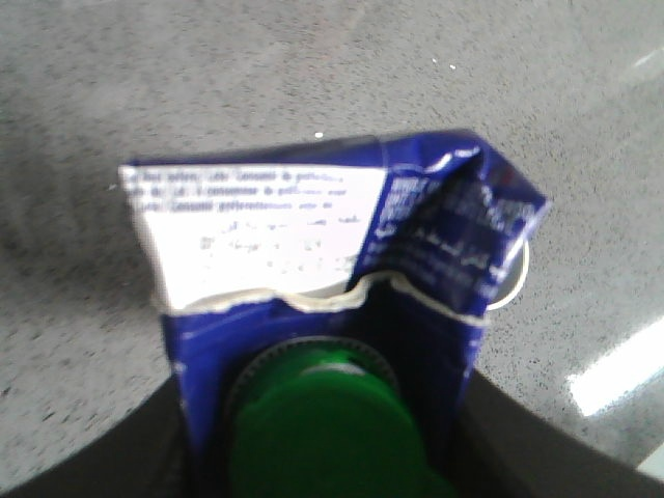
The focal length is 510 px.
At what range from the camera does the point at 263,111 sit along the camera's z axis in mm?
383

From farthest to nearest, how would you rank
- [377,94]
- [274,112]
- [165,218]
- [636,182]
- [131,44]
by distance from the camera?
[636,182] → [377,94] → [274,112] → [131,44] → [165,218]

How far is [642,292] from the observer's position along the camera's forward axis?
48.4 centimetres

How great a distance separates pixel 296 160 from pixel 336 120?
35.1 centimetres

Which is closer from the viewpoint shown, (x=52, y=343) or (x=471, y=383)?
(x=471, y=383)

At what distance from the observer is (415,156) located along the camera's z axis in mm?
75

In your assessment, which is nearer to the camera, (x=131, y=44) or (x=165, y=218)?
(x=165, y=218)

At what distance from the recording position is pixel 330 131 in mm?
405

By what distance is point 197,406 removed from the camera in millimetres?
79

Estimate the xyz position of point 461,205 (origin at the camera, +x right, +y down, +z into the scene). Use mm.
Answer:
(20, -3, 77)

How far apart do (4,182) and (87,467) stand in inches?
11.26

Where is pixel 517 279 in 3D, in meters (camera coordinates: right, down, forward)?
(0.109, 0.032, 0.302)

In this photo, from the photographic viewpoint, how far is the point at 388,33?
0.459m

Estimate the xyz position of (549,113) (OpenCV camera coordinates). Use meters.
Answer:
(0.213, -0.111, 0.505)

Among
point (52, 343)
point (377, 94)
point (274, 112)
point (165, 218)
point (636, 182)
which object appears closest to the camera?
point (165, 218)

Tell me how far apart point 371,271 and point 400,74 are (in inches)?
15.54

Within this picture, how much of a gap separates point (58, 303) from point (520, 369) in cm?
33.7

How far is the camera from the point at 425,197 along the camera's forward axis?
3.17 inches

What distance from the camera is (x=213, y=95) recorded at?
1.209 ft

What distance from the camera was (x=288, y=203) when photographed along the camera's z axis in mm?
69

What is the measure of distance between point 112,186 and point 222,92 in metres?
0.105

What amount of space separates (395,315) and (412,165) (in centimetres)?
3.0

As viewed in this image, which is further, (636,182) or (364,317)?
(636,182)
